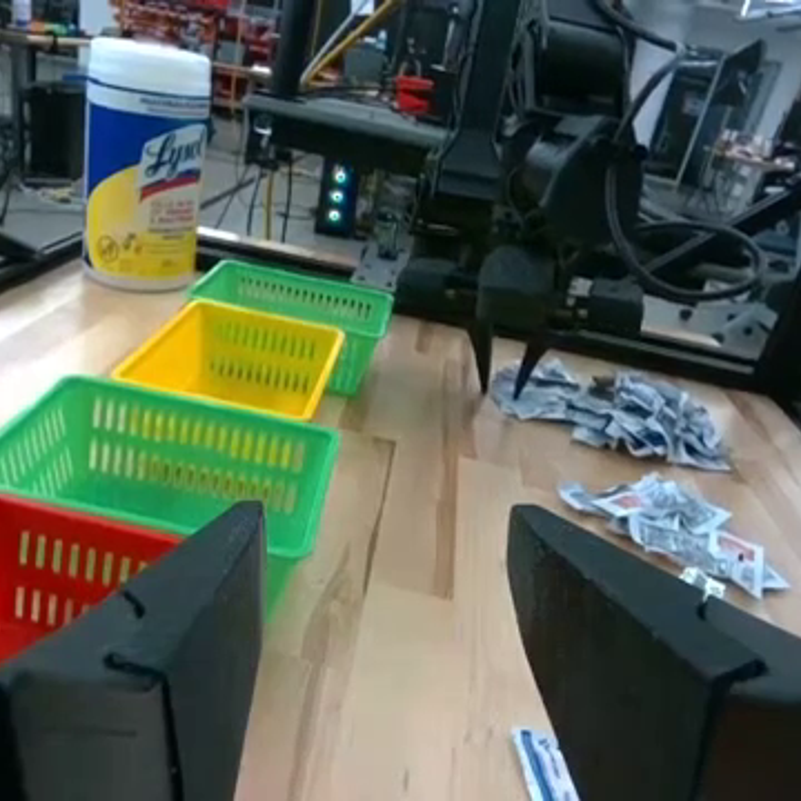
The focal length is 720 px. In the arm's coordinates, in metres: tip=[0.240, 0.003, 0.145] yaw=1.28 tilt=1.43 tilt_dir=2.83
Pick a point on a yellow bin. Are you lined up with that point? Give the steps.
Yellow bin: pixel (243, 357)
Spot straight below the gripper: below the picture
Offset right in the picture ≈ -0.047 m
Offset up in the picture ≈ 0.369 m
Picture right, in the arm's axes = (cos(yaw), sin(yaw)) = (cos(1.28), sin(1.28)) = (0.287, 0.958)
Picture up, in the arm's axes = (-sin(yaw), cos(yaw)) = (-0.958, 0.287)
Move = offset right × picture right + offset up × picture up = -0.047 × (0.287, 0.958) + 0.369 × (-0.958, 0.287) = (-0.367, 0.061) m
Goal = tip + move = (0.240, 0.003) + (-0.367, 0.061) = (-0.127, 0.064) m
Length of the move = √((-0.367)² + 0.061²) = 0.372 m
Lined up (within 0.02 m)? 0.372 ≥ 0.02, so no
